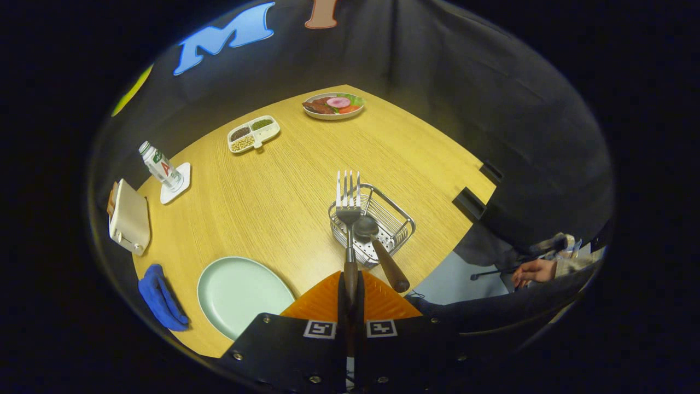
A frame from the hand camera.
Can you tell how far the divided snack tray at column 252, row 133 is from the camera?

418 mm

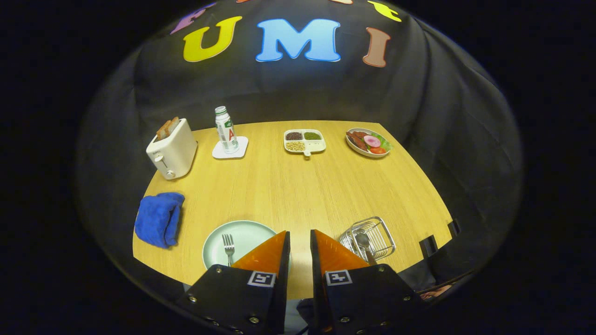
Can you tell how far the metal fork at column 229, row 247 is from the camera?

263 mm

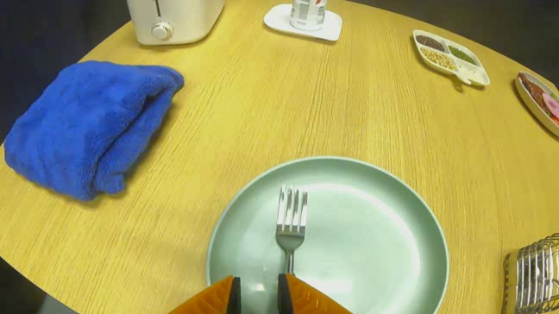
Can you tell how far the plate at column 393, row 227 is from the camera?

228 mm

